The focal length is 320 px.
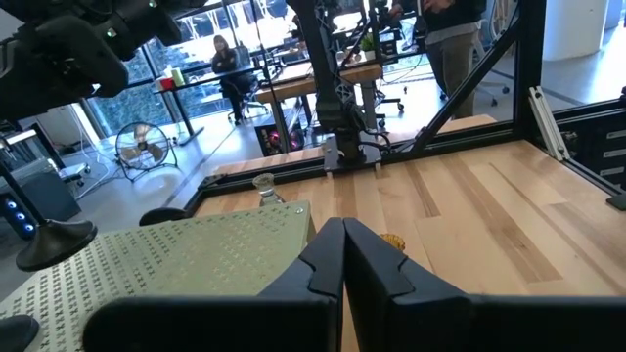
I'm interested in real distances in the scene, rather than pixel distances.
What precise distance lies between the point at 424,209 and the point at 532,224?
0.154 m

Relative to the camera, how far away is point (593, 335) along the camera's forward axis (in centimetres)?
3.6

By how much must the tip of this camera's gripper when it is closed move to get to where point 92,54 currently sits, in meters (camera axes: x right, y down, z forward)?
(-0.185, -0.118, 0.137)

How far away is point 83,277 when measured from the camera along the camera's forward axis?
1.106 ft

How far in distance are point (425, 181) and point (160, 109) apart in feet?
15.039

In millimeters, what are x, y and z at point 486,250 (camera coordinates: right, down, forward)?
(231, 97, 424)

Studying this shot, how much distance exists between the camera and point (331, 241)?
85mm

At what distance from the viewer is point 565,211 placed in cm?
45.3

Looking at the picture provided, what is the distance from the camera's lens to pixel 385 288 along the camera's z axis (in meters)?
0.061

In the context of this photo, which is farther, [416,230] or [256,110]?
[256,110]

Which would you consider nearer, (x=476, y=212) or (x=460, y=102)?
(x=476, y=212)

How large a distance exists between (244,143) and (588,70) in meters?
3.727

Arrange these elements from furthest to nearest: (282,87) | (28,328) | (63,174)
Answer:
(63,174)
(282,87)
(28,328)

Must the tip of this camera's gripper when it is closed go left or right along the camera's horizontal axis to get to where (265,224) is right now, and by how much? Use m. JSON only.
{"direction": "left", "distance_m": 0.065}

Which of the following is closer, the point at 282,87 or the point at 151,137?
the point at 282,87

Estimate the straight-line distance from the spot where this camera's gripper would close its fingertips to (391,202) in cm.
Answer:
48.7

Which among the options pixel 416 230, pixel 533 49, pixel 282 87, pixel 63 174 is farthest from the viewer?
pixel 63 174

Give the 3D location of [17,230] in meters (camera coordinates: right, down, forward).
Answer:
(-2.625, 0.449, 2.761)

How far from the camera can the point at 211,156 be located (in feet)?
11.714

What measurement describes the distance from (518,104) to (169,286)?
0.702 m

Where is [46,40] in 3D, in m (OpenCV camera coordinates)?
(-0.212, -0.110, 0.248)

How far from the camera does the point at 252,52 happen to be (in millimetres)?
3950

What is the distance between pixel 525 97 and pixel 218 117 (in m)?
4.376

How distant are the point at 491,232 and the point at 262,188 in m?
0.376

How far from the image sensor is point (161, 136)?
357.0 cm

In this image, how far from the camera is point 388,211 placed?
0.556m

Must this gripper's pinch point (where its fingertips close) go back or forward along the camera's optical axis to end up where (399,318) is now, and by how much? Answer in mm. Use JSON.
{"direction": "back", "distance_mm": 56}
